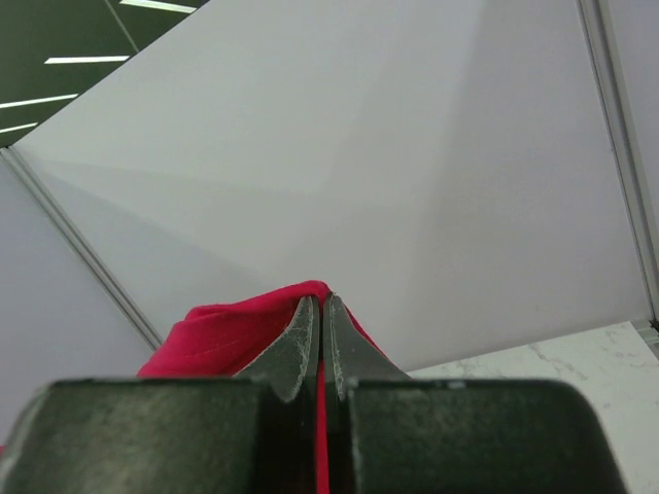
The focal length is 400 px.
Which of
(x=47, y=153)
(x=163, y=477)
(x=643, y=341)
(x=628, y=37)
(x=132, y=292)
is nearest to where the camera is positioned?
(x=163, y=477)

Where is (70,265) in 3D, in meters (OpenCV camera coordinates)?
(-0.654, 0.043, 1.015)

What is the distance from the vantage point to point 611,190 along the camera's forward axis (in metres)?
0.74

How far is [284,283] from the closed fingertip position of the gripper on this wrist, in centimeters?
84.2

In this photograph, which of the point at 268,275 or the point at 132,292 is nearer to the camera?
the point at 268,275

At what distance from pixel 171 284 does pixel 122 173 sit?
0.31 m

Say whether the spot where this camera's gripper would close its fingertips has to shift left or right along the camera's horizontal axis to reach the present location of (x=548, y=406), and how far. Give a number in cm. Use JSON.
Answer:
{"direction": "right", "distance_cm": 2.0}

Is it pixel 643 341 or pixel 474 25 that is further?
pixel 643 341

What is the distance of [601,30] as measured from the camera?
619 mm

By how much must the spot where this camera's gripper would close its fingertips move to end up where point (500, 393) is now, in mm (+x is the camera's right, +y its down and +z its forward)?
(16, -9, -116)

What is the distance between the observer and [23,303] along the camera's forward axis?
88.9cm

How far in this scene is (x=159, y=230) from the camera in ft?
3.23

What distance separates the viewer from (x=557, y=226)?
78.9cm

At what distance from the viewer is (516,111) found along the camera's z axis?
71.0cm

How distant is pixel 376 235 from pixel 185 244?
469mm

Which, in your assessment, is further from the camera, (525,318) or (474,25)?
(525,318)

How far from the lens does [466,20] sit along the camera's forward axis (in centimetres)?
66.2

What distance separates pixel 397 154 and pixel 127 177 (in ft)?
2.04

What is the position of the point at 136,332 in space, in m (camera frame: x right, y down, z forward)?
(-0.537, 0.239, 1.123)

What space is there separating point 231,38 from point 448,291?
0.68m

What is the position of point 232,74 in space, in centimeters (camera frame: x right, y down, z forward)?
(-18.5, -33.7, 77.8)

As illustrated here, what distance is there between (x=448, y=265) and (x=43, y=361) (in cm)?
91.8

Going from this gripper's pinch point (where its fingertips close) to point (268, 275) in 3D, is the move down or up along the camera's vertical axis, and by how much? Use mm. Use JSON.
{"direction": "down", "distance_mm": 46}

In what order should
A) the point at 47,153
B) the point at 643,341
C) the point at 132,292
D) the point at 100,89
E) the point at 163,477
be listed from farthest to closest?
the point at 132,292 > the point at 47,153 > the point at 100,89 > the point at 643,341 > the point at 163,477

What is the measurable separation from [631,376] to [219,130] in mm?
926

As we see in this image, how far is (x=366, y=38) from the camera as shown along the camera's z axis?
0.70m

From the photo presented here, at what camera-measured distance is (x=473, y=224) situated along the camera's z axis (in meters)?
0.82
